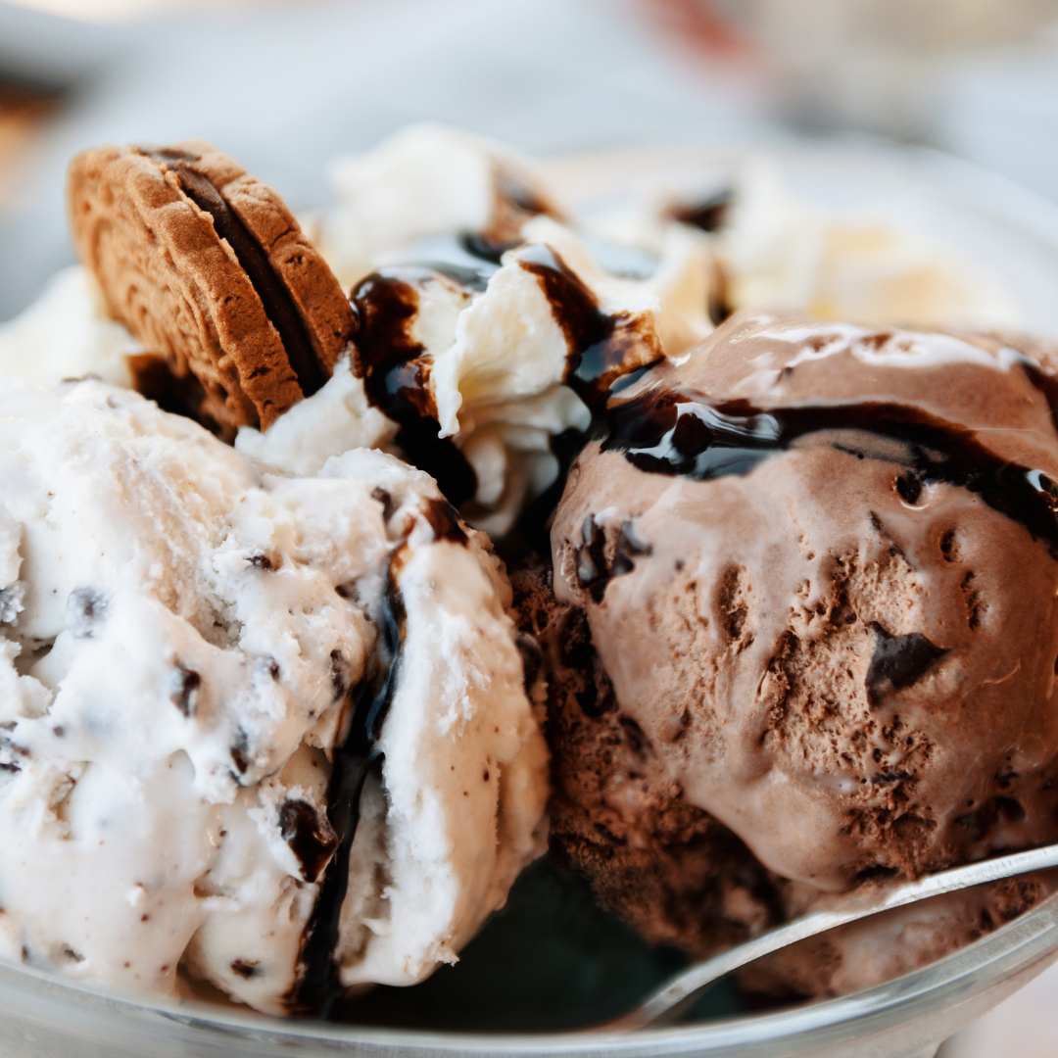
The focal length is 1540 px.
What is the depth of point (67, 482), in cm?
16.0
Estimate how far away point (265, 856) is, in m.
0.155
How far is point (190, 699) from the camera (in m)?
0.150
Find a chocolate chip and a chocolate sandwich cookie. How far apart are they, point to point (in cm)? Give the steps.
Chocolate chip: pixel (898, 661), depth ≈ 16.2 cm
Chocolate sandwich cookie: pixel (208, 280), depth ≈ 16.7 cm
Offset across the image ≈ 8.4 cm
Depth offset = 16.7 − 16.2 = 0.5 cm
Straight-line distance = √(offset across the image² + depth offset²) = √(8.4² + 0.5²) = 8.4 cm
